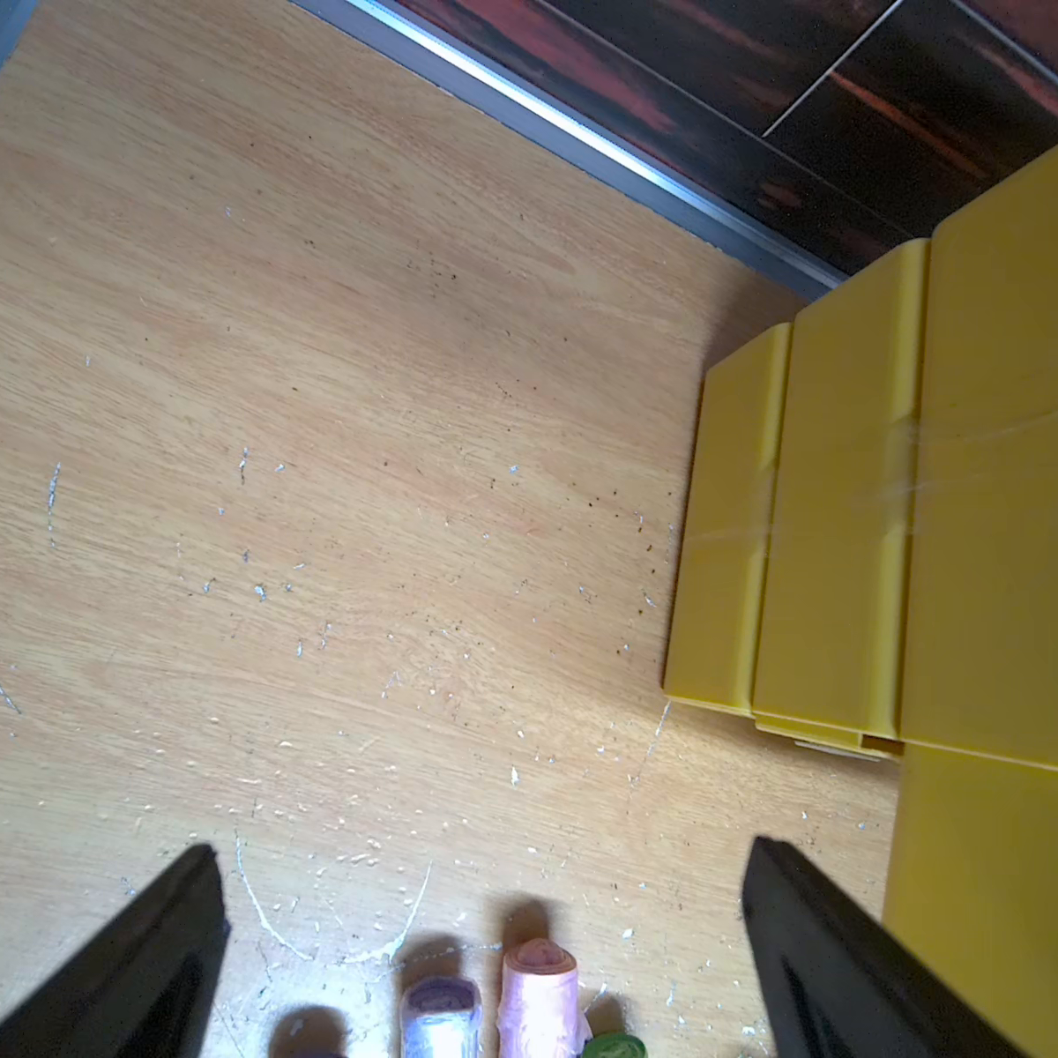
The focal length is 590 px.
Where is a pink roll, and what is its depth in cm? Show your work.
Location: (540, 1023)
Edges: (500, 998), (578, 998)
Span in the image = 578 − 500 = 78 px
True span ≈ 3.8 cm
Distance = focal length × true span ÷ span in the image = 590 × 3.8 ÷ 78 = 28.7 cm
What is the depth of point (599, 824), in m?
0.34
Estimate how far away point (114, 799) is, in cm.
27.3
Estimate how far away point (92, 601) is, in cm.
28.1
